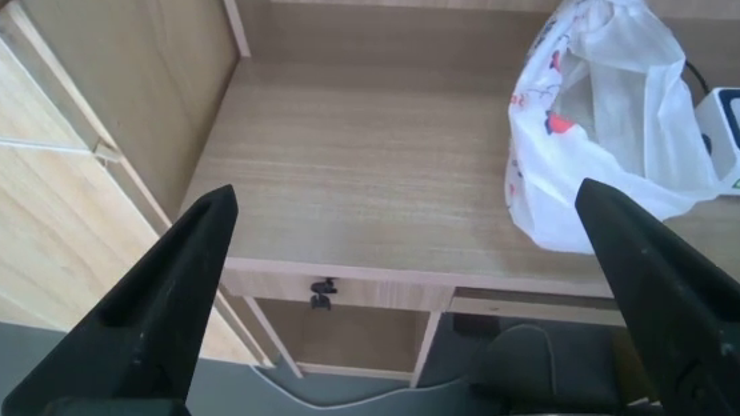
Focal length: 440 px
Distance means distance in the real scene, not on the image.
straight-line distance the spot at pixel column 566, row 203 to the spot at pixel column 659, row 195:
8 cm.
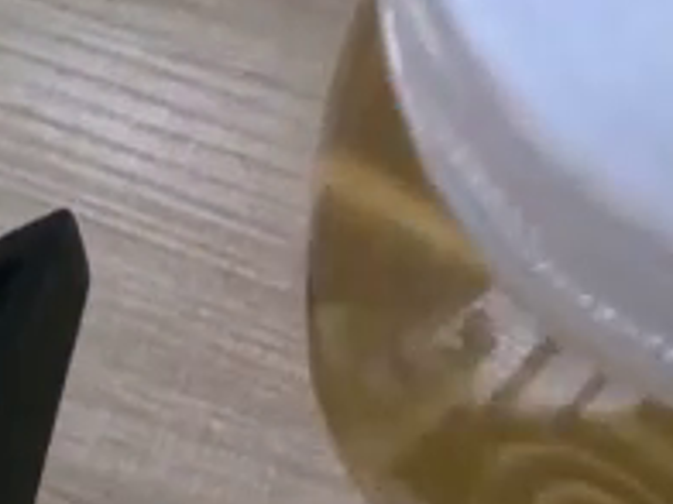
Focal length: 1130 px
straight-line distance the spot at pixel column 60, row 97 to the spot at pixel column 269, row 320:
6 cm.
